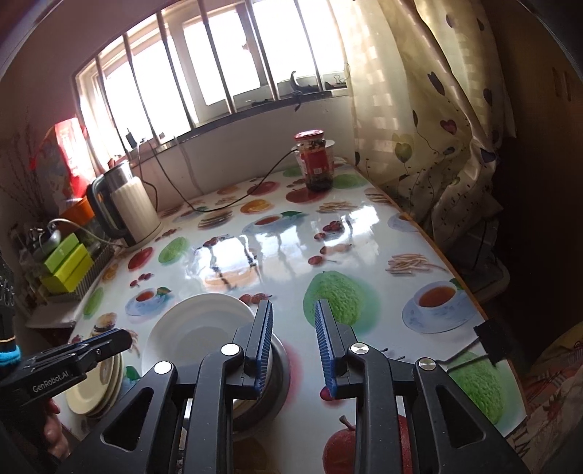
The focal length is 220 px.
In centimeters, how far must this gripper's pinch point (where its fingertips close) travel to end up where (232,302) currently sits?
7.2

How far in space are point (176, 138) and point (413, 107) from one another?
0.710 metres

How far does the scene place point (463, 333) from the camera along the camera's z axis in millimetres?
172

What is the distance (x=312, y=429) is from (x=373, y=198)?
40.3cm

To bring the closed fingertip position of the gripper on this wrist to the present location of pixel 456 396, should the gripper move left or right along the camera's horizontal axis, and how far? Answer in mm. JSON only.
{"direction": "right", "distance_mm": 51}

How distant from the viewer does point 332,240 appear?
0.351 metres

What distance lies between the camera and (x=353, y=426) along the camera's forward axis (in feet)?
0.470

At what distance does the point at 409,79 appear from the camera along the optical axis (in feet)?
1.307

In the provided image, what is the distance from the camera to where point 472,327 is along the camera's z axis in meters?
0.172

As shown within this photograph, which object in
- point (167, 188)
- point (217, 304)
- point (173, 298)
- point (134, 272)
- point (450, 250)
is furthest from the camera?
point (167, 188)

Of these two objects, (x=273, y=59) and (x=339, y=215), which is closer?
(x=339, y=215)

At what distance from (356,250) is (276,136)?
19.29 inches

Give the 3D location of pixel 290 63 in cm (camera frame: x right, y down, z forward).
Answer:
(-0.2, -60.2, 55.3)

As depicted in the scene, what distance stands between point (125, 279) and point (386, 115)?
0.739 metres

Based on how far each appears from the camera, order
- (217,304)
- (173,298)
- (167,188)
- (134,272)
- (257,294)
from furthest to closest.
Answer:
(167,188) → (134,272) → (173,298) → (257,294) → (217,304)

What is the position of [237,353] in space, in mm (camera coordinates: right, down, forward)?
(-20, 39, 75)

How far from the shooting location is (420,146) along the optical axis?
17.59 inches

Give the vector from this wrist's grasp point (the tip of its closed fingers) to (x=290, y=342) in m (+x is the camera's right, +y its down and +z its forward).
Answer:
(-0.002, 0.068, 0.101)

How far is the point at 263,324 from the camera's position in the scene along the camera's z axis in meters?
0.096

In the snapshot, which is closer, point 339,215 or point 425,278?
point 425,278

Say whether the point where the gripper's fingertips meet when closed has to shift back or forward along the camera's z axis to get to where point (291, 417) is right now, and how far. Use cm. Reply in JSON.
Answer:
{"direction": "forward", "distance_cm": 3.4}

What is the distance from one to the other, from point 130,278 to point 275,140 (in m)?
0.562

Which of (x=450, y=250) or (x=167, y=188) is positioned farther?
(x=167, y=188)

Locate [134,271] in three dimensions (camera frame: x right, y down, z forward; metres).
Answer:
(-0.376, 0.056, 0.440)

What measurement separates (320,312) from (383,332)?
5.59 inches

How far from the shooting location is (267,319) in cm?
10.1

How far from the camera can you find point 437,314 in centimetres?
20.1
